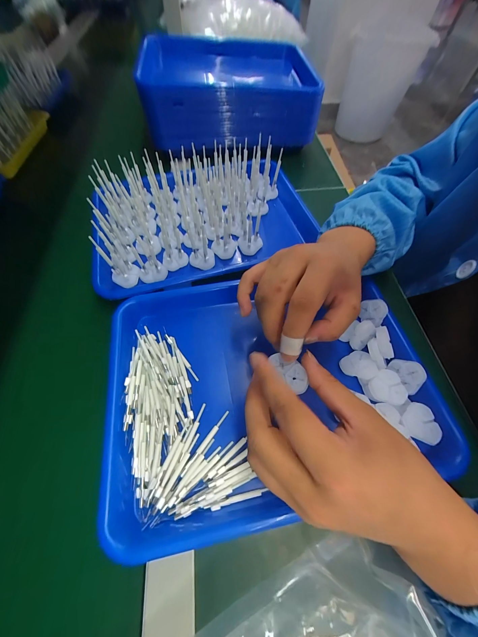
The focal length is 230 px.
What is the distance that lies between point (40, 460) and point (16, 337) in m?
0.331

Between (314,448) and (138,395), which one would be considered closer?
(314,448)

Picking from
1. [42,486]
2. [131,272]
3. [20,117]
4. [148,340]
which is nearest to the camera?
[148,340]

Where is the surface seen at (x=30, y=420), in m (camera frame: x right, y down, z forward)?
(-0.560, 0.273, 0.626)

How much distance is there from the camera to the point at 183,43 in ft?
1.609

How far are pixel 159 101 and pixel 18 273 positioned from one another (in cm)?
51.9

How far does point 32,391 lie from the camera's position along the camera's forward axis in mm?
639

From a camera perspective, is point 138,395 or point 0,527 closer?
point 138,395

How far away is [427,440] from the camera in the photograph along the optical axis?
0.733 ft

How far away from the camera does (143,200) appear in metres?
0.371

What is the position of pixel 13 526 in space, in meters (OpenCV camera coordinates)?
(-0.513, 0.475, 0.531)

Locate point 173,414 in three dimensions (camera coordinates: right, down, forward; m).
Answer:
(-0.067, 0.098, 0.240)

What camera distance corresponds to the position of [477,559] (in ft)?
0.443

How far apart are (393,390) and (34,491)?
2.719ft

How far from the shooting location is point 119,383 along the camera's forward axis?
244 mm

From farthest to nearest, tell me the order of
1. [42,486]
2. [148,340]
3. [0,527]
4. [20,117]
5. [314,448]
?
[42,486]
[0,527]
[20,117]
[148,340]
[314,448]

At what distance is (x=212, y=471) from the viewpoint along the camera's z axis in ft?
0.724

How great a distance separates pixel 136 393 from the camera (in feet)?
0.798

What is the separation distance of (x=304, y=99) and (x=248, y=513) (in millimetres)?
620

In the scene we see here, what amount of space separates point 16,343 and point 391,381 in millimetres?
842

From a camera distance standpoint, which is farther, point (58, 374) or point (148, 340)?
point (58, 374)

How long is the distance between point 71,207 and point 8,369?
460 millimetres

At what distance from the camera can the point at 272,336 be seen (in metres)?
0.201
